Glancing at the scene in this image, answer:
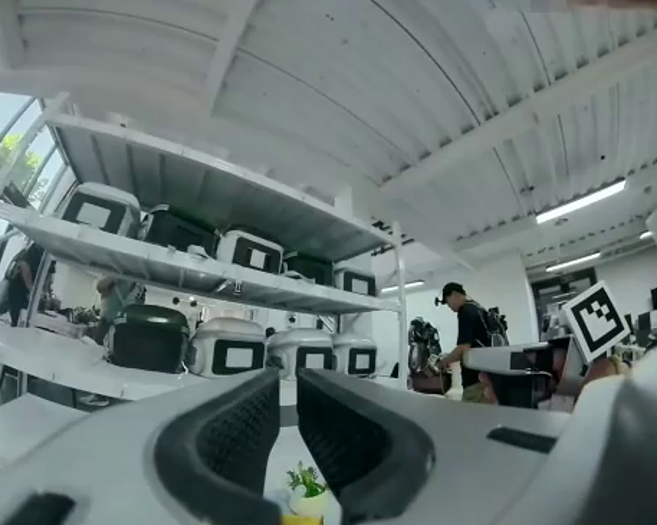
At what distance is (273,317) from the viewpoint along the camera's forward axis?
484.0cm

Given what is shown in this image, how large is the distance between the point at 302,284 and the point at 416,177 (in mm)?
1863

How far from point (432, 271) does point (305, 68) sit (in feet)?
15.763

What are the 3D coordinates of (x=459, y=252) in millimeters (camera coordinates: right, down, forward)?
(2301, -172, 3621)

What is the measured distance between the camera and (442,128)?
167.4 cm

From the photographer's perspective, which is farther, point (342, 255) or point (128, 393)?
point (342, 255)

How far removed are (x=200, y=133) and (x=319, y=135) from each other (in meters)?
1.022

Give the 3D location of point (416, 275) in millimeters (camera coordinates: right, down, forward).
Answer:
(2079, 303, 5070)

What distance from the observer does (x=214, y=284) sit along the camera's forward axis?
88.6 cm

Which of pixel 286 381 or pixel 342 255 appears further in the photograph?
pixel 342 255

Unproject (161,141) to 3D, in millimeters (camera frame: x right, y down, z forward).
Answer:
(-620, -473, 611)

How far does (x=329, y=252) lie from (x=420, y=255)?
3.439m

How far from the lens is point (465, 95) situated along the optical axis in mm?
1346

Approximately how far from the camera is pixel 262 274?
75.9 centimetres

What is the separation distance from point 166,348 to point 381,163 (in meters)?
2.311

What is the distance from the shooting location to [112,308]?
4.607 feet

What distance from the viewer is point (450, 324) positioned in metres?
4.403

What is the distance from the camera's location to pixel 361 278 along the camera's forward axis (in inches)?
51.10

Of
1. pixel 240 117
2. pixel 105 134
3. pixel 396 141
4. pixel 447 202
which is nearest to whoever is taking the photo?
pixel 105 134

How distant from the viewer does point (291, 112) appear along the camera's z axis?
1.558m

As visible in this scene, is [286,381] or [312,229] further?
[312,229]

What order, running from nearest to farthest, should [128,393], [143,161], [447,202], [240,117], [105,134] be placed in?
[128,393] → [105,134] → [143,161] → [240,117] → [447,202]

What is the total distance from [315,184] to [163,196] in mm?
1395
